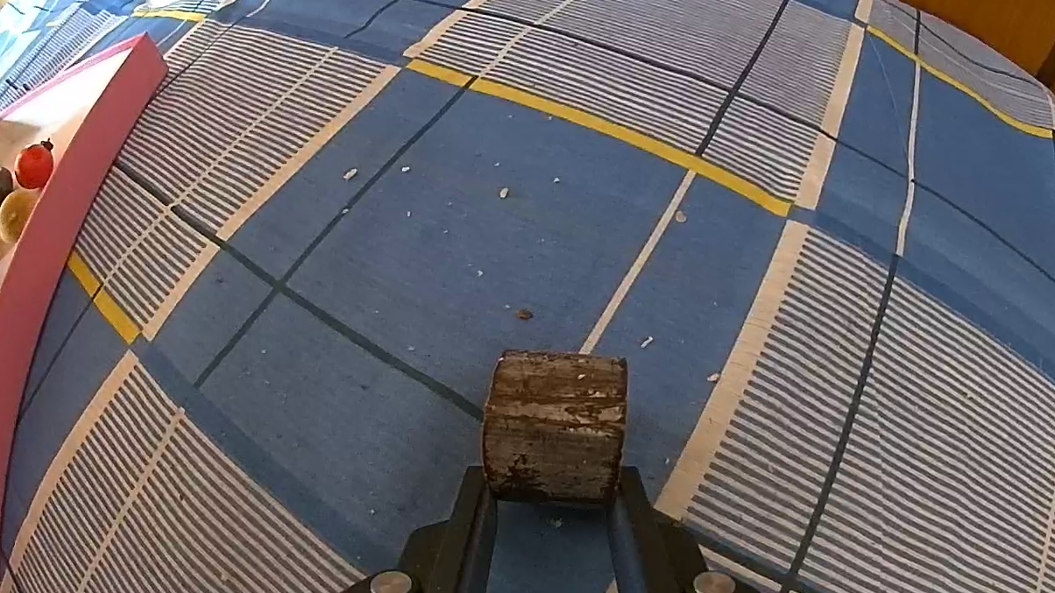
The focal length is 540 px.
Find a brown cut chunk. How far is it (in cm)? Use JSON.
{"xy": [556, 422], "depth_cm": 10.2}
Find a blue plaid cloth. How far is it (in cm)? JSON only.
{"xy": [649, 164], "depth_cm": 17.2}
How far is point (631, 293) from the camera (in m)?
0.152
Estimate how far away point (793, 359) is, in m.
0.141
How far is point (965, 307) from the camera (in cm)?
14.5
